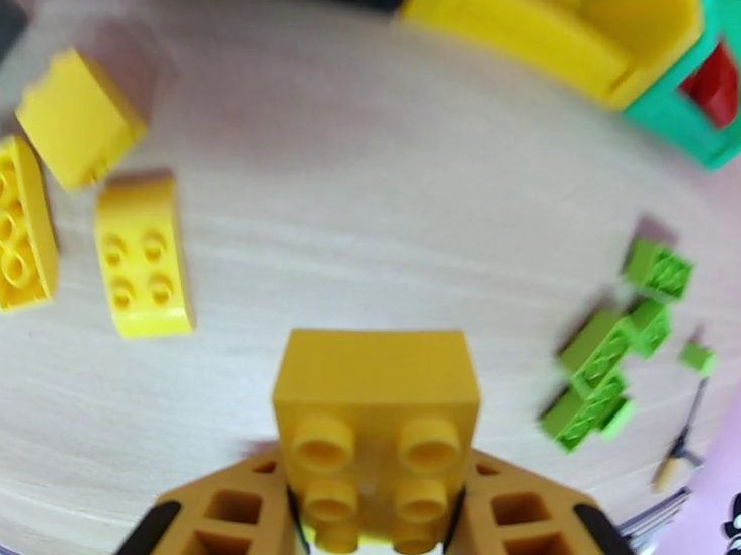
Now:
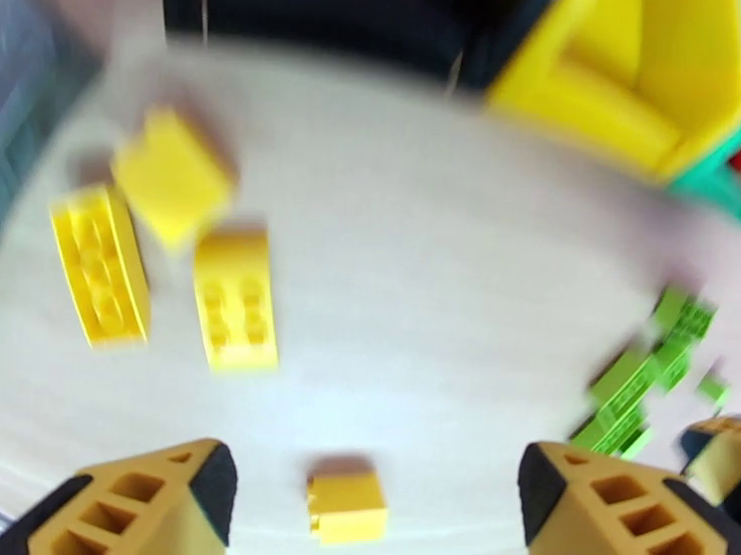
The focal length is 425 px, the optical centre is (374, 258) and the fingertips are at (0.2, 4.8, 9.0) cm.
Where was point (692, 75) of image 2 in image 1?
[637, 2]
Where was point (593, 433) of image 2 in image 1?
[569, 408]
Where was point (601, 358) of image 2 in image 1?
[570, 322]
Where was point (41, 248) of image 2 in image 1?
out of view
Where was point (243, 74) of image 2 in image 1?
[155, 16]
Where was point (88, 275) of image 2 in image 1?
out of view
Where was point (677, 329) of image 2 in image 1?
[650, 289]
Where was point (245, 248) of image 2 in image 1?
[148, 195]
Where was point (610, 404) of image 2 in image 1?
[583, 375]
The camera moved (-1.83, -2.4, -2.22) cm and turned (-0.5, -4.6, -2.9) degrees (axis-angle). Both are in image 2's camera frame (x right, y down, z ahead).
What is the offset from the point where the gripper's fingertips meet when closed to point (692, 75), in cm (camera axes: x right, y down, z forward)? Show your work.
Same point in image 1: (637, 2)
Lens distortion: too large to triangulate
Estimated depth ≈ 14.9 cm
Right of the camera ≈ 16.3 cm
Down from the camera ≈ -9.3 cm
From the fingertips = (right, down, depth) − fingertips = (16.3, -9.3, 14.9) − (0.2, 4.8, 9.0) = (16.1, -14.1, 5.9) cm
Between the fingers? no
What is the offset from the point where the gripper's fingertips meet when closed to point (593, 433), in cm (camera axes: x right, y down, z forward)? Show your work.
Same point in image 1: (569, 408)
Lens distortion: too large to triangulate
Estimated depth ≈ 25.0 cm
Right of the camera ≈ 15.7 cm
Down from the camera ≈ 12.4 cm
From the fingertips = (right, down, depth) − fingertips = (15.7, 12.4, 25.0) − (0.2, 4.8, 9.0) = (15.5, 7.6, 16.0) cm
Between the fingers? no
